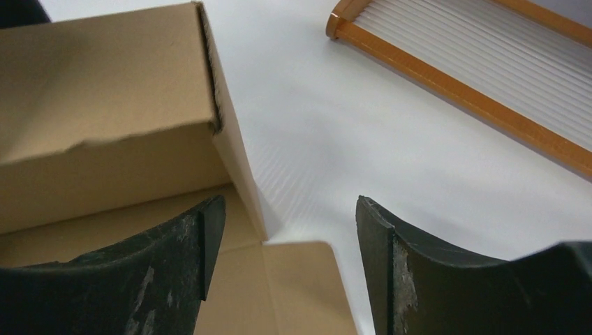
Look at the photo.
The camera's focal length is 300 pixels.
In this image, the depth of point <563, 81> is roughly 34 centimetres.
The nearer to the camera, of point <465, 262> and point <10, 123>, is point <465, 262>.
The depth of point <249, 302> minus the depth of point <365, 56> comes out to -11 centimetres.
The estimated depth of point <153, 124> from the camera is 9 centimetres.
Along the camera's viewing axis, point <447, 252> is 8 centimetres out.
